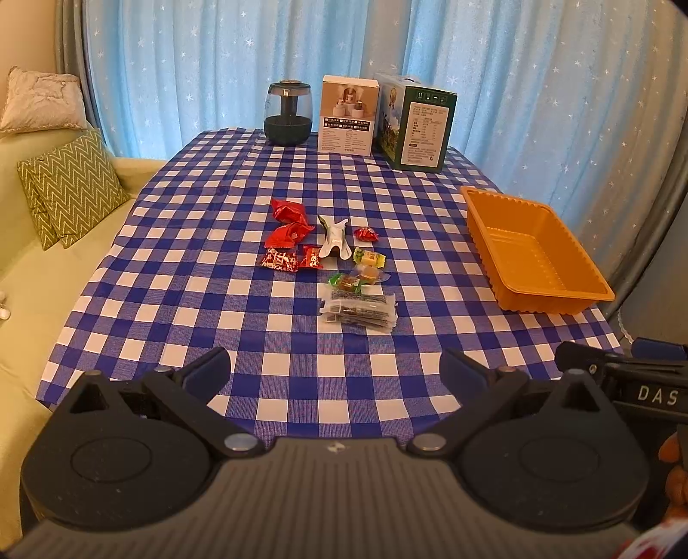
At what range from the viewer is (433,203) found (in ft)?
2.016

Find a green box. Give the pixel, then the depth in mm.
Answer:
[419, 125], 653 mm

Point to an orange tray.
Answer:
[538, 254]

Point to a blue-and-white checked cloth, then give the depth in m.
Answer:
[267,318], 0.366 m

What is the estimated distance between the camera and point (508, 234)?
56.3cm

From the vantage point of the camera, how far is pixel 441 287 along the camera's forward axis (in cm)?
43.4

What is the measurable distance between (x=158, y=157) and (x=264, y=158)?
853 mm

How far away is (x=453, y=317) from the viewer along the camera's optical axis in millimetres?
391

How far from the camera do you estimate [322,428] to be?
0.271 meters

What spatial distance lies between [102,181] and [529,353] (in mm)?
1456

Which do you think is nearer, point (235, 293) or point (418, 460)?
point (418, 460)

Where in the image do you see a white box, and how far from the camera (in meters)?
(349,115), 0.711 meters

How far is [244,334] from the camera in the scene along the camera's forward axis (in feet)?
1.132

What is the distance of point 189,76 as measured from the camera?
957mm

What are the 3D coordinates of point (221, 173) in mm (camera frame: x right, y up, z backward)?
(-243, 210, -633)

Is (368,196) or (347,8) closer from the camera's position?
(368,196)

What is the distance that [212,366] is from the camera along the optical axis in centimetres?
11.1

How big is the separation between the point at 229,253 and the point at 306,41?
0.812 metres

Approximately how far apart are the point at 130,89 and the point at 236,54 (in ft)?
1.839

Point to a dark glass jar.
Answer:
(288, 113)

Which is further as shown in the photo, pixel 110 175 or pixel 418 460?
pixel 110 175

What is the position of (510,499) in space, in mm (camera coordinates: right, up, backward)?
(30, -39, -39)
